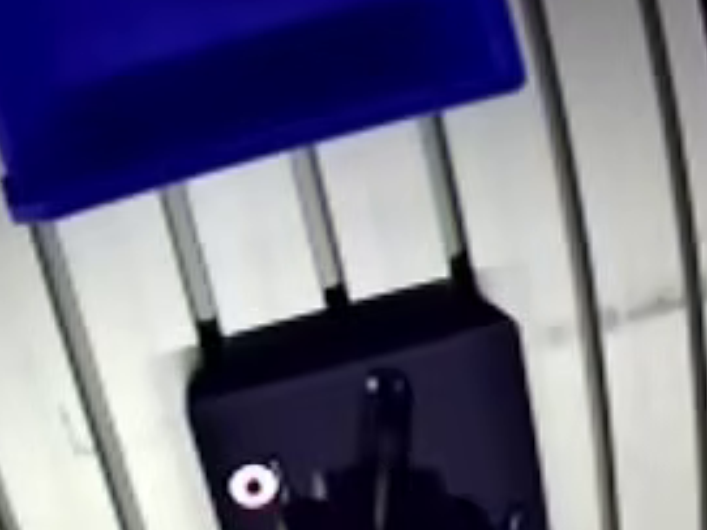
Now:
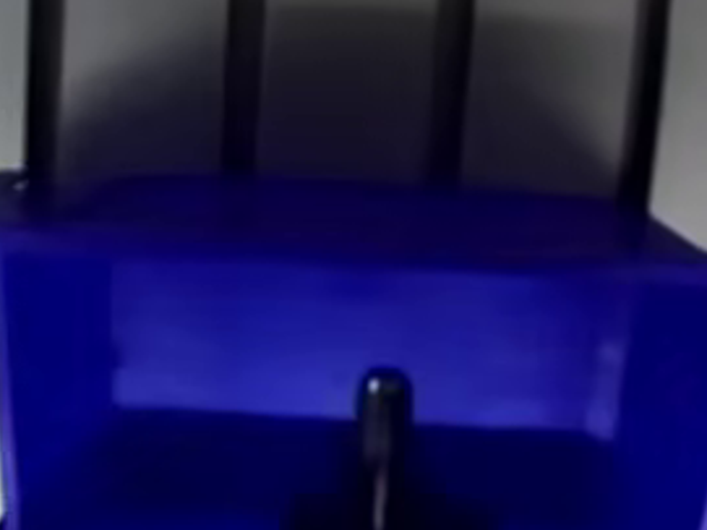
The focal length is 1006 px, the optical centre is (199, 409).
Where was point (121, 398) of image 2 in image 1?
[65, 66]
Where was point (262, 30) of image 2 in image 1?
out of view
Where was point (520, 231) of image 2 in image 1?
out of view
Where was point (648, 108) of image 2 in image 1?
out of view
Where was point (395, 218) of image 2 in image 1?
out of view
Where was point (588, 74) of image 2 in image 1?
out of view
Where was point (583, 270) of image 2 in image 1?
out of view
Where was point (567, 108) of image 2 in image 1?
out of view
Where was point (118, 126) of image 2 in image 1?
out of view
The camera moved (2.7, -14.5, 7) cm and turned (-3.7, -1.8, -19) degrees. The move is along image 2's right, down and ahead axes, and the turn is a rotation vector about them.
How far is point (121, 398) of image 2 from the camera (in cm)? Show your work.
Same point in image 1: (65, 66)
Lens distortion: too large to triangulate
Depth ≈ 26.6 cm
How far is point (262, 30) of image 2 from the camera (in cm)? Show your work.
Same point in image 1: out of view, so can't triangulate
Depth ≈ 23.2 cm
